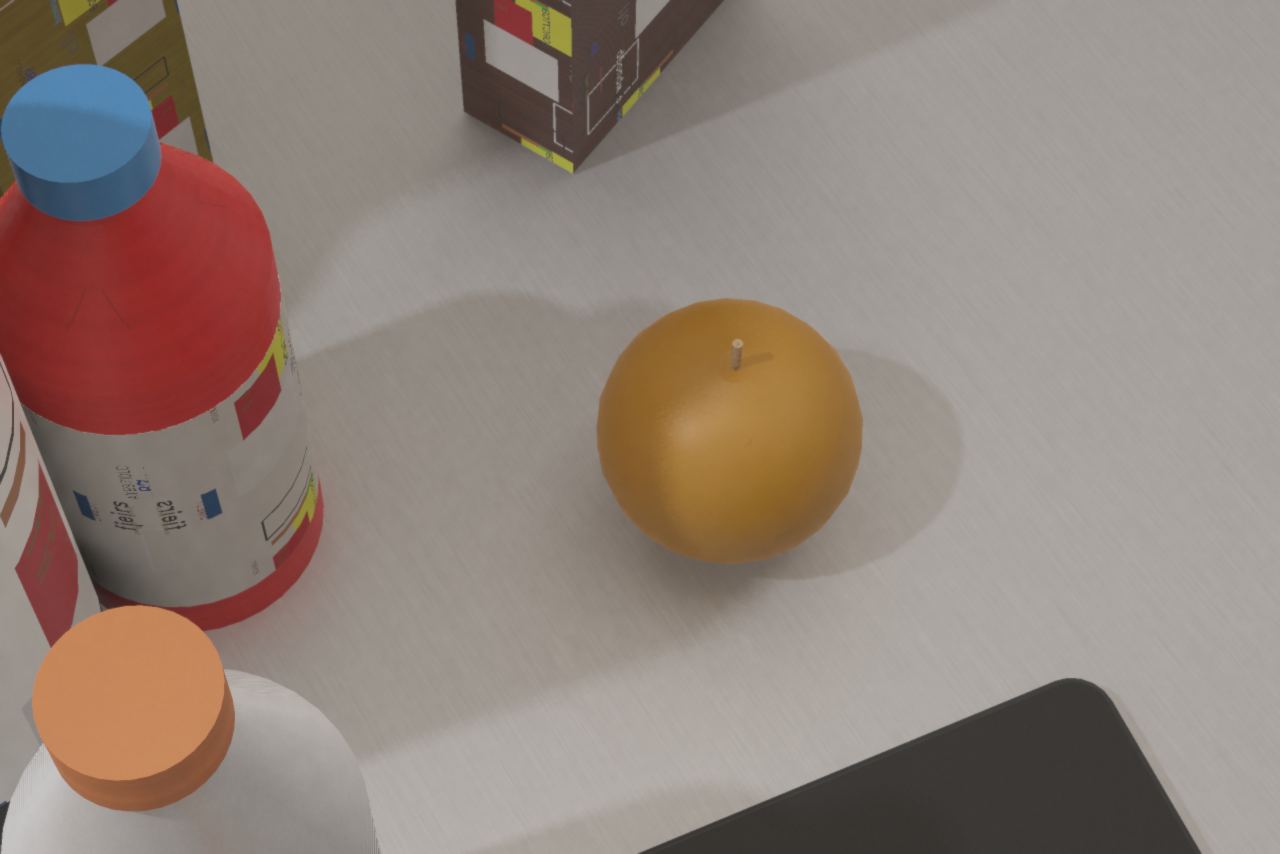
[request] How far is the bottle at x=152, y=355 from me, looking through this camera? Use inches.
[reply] It's roughly 20 in from the lens.
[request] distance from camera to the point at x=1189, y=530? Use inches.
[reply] Depth: 25 in.
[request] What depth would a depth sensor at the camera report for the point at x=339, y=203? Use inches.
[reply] Maybe 27 in.
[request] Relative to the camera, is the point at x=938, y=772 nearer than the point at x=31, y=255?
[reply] nope
